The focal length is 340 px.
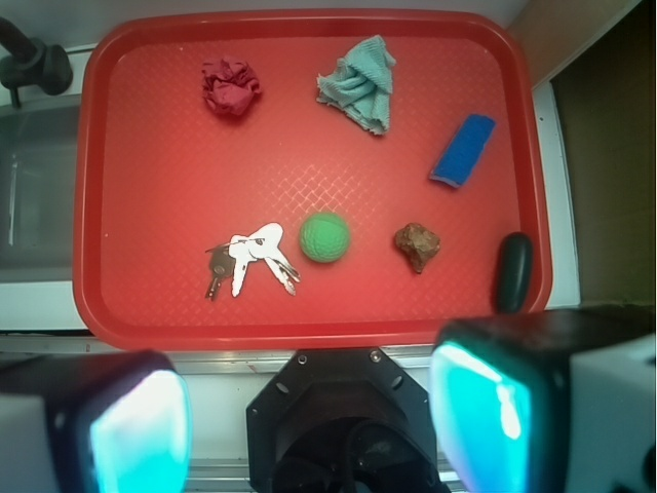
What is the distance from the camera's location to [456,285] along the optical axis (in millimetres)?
289

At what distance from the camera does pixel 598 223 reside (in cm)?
27.9

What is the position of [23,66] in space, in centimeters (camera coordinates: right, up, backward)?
(-25.7, 16.5, -26.8)

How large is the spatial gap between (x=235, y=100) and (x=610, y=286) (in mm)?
354

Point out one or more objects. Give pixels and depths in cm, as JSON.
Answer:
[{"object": "rock", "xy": [418, 245], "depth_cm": 27.5}, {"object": "ball", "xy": [325, 236], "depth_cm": 25.8}]

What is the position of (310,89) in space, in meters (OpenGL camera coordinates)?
(-0.001, 0.146, -0.303)

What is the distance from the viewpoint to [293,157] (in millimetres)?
297

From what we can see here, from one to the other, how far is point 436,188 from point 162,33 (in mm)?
288

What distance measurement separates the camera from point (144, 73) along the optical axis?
11.94 inches

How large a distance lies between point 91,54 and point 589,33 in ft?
1.395

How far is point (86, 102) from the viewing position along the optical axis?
28.8 centimetres

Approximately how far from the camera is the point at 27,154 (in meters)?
0.298

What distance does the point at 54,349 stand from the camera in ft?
0.929

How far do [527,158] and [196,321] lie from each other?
1.052 ft

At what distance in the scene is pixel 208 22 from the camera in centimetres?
29.2
